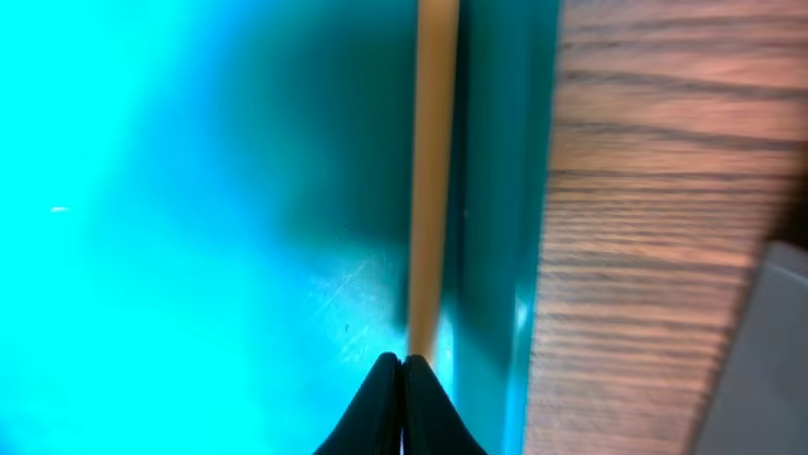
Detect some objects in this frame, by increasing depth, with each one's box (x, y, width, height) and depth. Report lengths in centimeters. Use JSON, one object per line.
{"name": "wooden stick", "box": [408, 0, 52, 364], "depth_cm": 7.6}
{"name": "blue plastic tray", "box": [0, 0, 558, 455], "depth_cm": 10.4}

